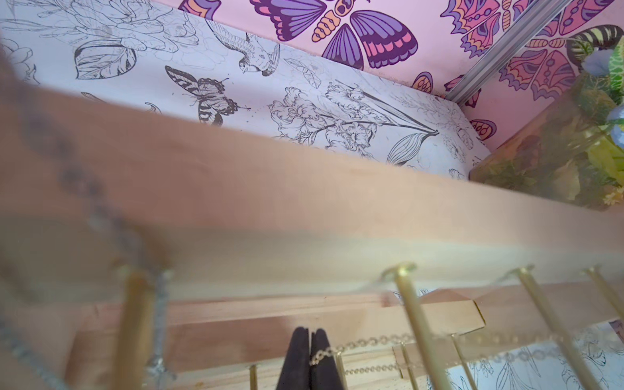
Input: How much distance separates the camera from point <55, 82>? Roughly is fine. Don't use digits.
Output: Nine inches
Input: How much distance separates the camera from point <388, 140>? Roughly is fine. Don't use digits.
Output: Sixteen inches
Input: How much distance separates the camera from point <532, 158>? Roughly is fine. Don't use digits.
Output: Fifteen inches
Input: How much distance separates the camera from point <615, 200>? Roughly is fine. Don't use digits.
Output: Thirteen inches
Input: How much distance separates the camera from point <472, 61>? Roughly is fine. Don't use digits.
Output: Twenty-four inches
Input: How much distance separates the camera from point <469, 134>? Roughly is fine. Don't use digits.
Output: Twenty-three inches
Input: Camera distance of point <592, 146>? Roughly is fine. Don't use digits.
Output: Thirteen inches
